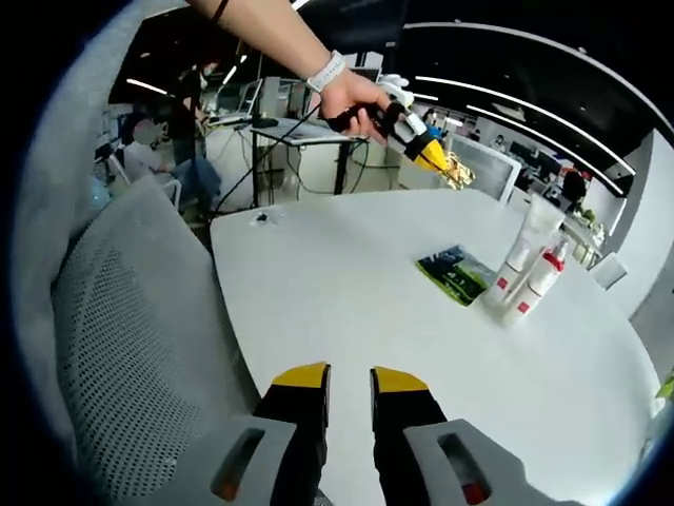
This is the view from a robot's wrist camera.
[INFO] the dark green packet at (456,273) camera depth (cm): 35
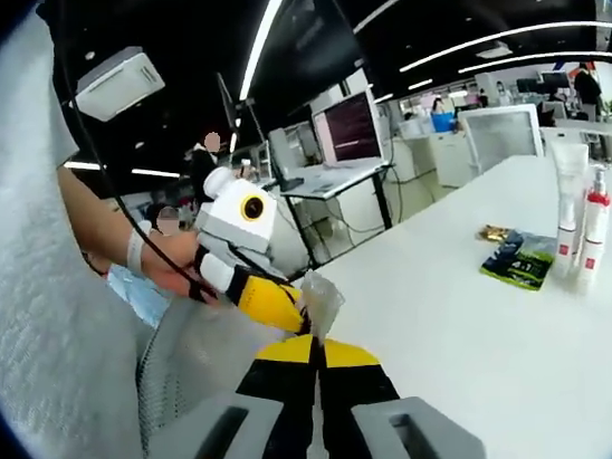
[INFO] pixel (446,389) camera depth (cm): 16
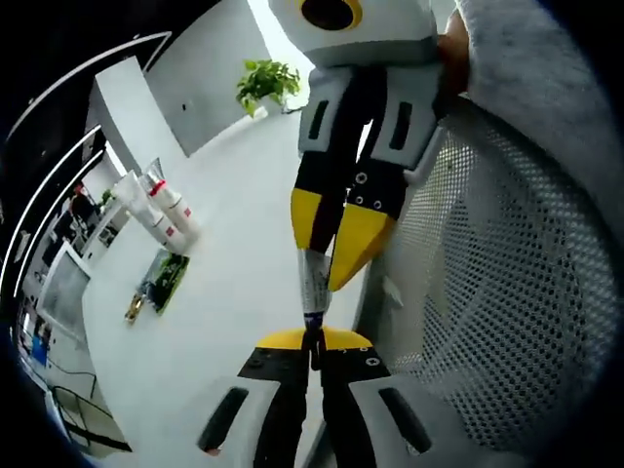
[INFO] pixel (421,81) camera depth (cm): 7
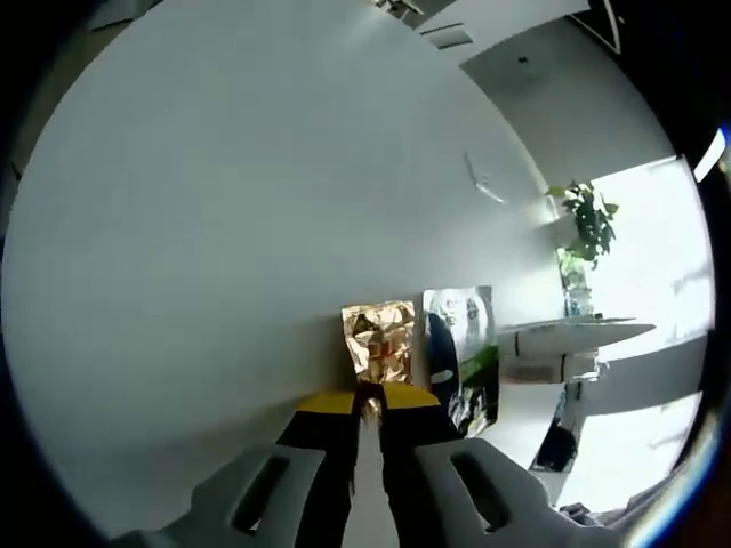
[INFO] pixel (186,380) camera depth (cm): 7
